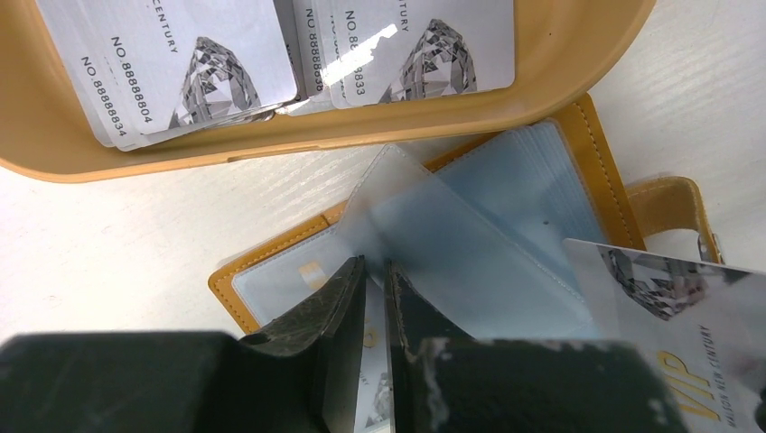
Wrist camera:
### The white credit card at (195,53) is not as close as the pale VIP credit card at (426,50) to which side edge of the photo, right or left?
Right

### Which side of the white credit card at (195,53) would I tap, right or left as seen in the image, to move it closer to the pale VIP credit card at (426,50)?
Left

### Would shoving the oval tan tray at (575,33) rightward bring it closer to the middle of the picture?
No

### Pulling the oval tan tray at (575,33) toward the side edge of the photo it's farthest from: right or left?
Left

